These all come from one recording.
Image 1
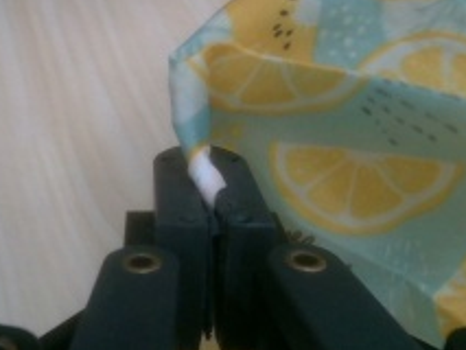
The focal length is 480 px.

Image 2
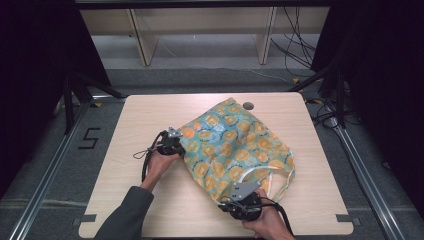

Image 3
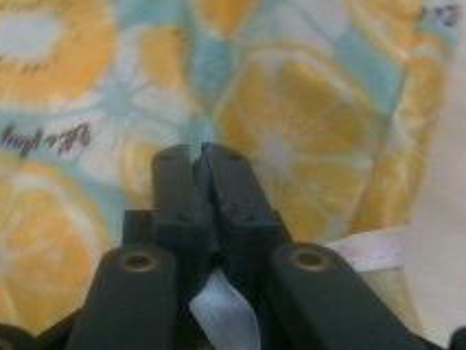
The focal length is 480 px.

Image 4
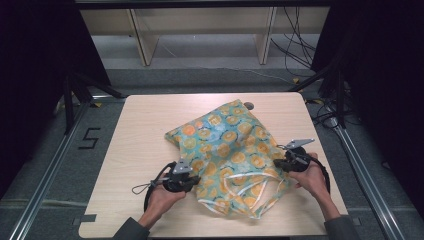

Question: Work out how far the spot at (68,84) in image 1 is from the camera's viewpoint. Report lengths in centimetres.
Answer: Roughly 16.3 centimetres.

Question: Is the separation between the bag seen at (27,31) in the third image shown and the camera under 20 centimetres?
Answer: yes

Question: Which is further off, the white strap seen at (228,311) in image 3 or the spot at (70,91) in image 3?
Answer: Looks like the spot at (70,91) in image 3.

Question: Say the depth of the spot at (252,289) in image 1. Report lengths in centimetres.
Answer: The spot at (252,289) in image 1 sits about 8.1 centimetres away.

